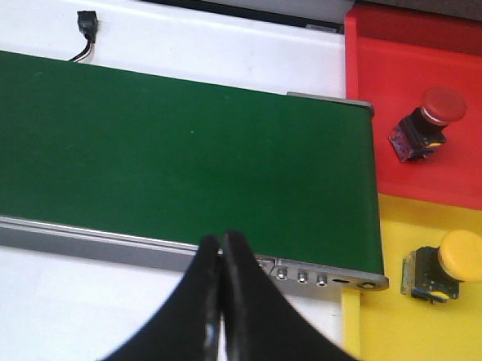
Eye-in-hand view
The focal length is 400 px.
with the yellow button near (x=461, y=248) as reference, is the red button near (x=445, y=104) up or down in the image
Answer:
up
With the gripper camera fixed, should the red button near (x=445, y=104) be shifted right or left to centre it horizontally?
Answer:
left
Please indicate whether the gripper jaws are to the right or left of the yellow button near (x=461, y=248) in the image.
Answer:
left
